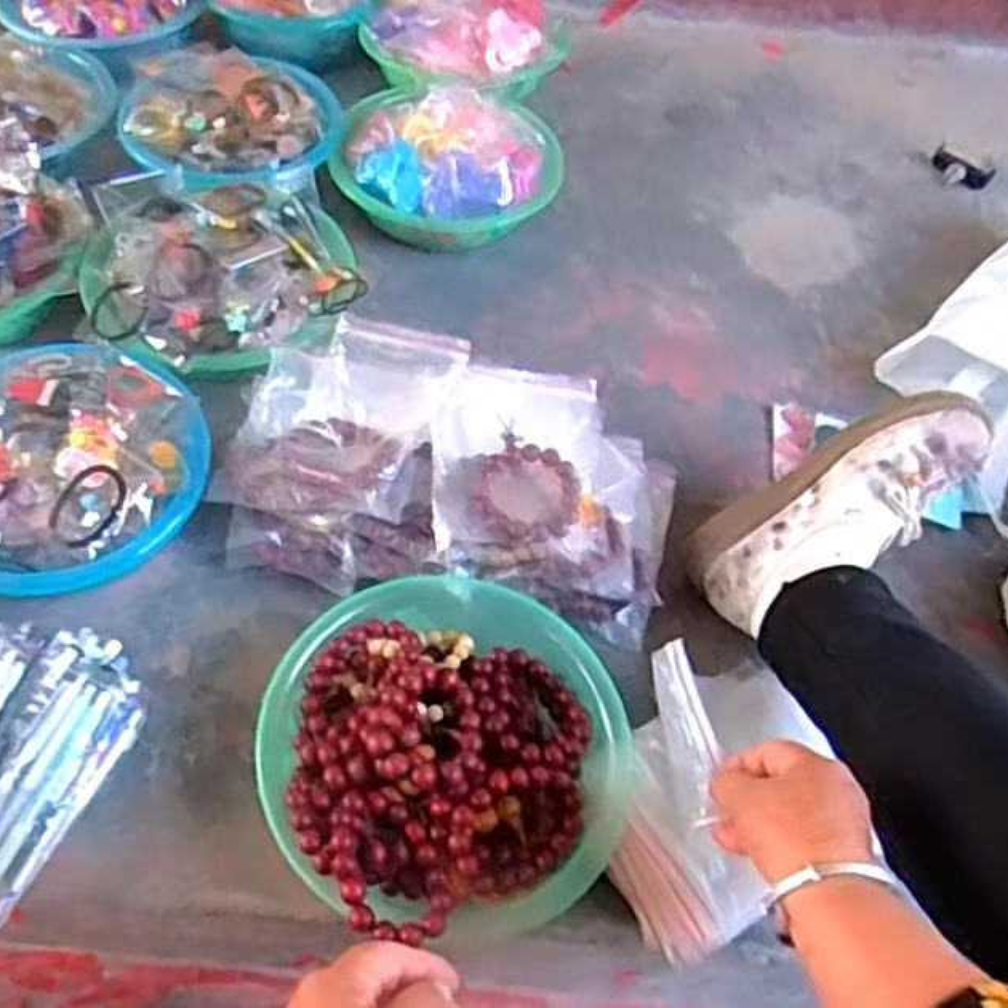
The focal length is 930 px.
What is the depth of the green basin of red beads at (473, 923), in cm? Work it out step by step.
Opposite edges: (253, 761), (638, 761)
Physical size ≈ 25.8 cm
Apparent size = 638 − 253 = 385 px
Depth = focal length × physical size / apparent size = 930 × 25.8 / 385 = 62.3 cm
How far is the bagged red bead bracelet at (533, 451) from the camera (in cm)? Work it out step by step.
Opposite edges: (432, 474), (635, 474)
Physical size ≈ 15.8 cm
Apparent size = 635 − 432 = 203 px
Depth = focal length × physical size / apparent size = 930 × 15.8 / 203 = 72.4 cm
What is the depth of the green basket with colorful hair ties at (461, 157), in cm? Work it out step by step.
Opposite edges: (328, 168), (566, 168)
Physical size ≈ 24.9 cm
Apparent size = 566 − 328 = 238 px
Depth = focal length × physical size / apparent size = 930 × 24.9 / 238 = 97.3 cm
